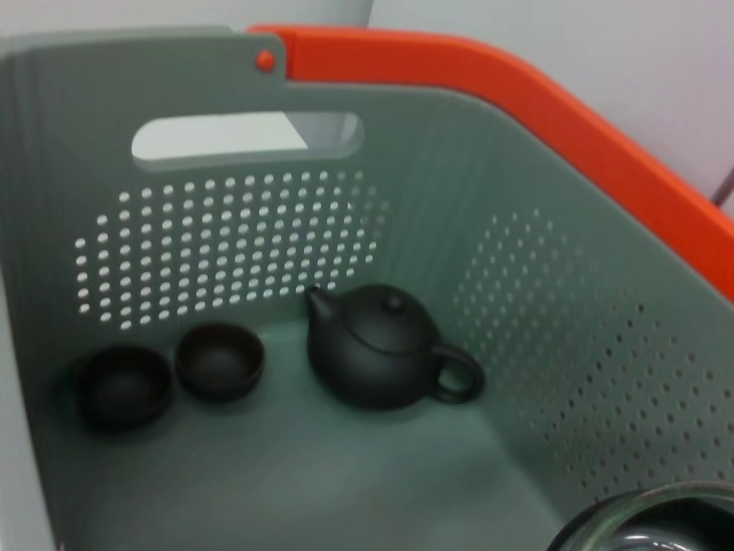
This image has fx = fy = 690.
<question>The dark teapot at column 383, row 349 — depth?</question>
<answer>From where the picture was taken, the dark teapot at column 383, row 349 is about 37.8 centimeters away.</answer>
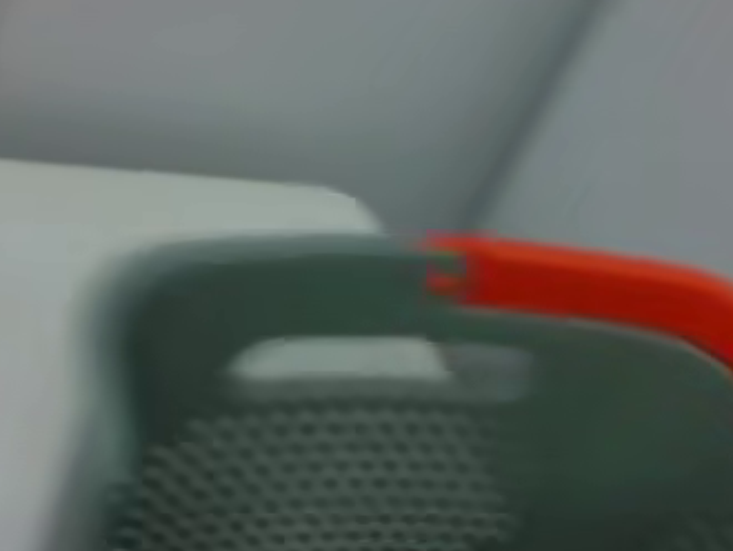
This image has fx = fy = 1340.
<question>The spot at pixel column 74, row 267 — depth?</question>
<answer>From where the picture was taken, the spot at pixel column 74, row 267 is about 63.2 centimeters away.</answer>
